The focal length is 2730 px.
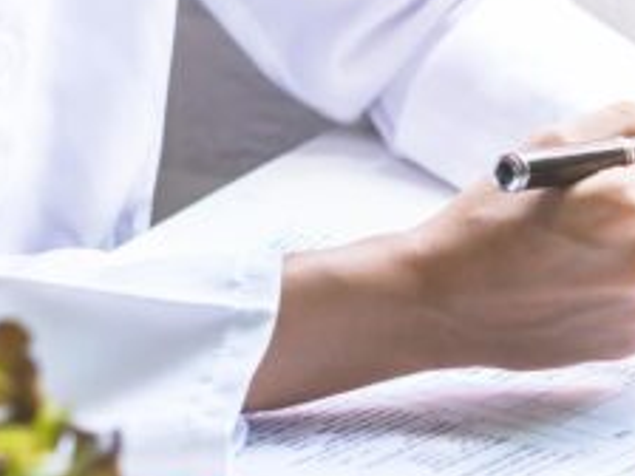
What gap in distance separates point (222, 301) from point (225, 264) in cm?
3

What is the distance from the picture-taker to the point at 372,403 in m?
1.31

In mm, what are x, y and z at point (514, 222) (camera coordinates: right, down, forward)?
(94, -7, 1301)

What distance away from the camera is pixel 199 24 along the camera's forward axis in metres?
2.09

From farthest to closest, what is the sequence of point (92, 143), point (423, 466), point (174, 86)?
point (174, 86) > point (92, 143) > point (423, 466)

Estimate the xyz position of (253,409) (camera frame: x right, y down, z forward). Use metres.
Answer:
(-0.03, 0.08, 1.30)

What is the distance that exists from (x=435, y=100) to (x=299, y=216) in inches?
6.1

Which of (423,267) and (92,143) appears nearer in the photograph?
(423,267)

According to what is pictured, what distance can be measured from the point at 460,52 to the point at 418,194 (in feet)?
0.35

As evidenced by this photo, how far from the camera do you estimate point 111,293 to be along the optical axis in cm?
128

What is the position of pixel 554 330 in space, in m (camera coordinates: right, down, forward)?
(0.11, 0.04, 1.31)

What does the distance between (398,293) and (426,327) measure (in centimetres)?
2

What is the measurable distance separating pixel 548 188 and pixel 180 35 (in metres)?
0.85

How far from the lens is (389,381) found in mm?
1332

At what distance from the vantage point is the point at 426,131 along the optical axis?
1.75 m

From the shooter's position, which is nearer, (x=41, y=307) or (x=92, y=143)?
(x=41, y=307)

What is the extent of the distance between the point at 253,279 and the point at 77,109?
17.5 inches

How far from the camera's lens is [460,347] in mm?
1316

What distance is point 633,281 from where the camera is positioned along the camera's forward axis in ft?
4.27

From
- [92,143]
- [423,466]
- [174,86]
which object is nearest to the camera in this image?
[423,466]

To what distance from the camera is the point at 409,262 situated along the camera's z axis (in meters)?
1.32

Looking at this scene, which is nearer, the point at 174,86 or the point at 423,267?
the point at 423,267

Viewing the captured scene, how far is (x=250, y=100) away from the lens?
2.08 metres
